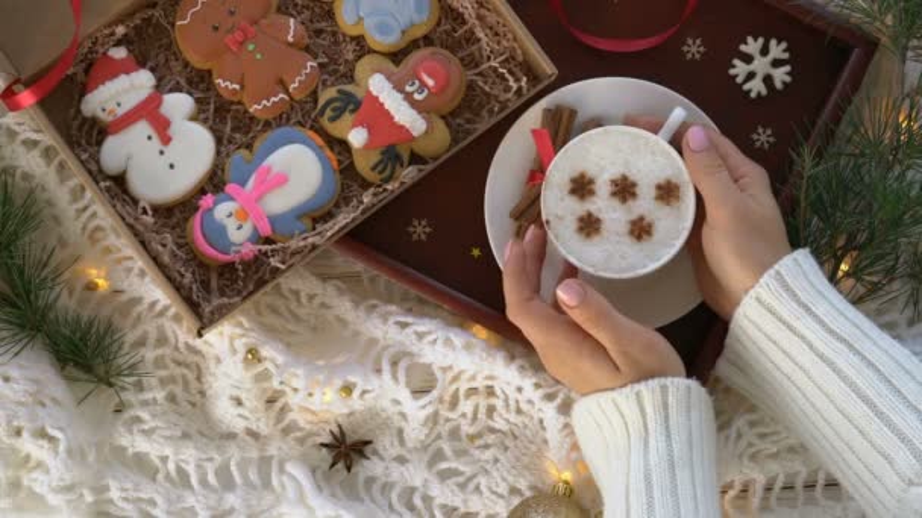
Straight-line distance, the white ceramic cup at (613, 214) to the white saucer at (517, 159)?
Answer: 8.0 cm.
Depth estimate for the white ceramic cup, please.
Answer: 85.8 cm.
How far away from the viewer does the white saucer sit?
Answer: 89.8 cm.
Report the depth value at the surface at (439, 241).
Answer: 92.6 cm.
How far is the surface at (599, 430) from where the picture was taken?
Answer: 83.7 cm.
Tell me the distance from the viewpoint to the surface at (275, 426).
Answer: 92.3 cm.
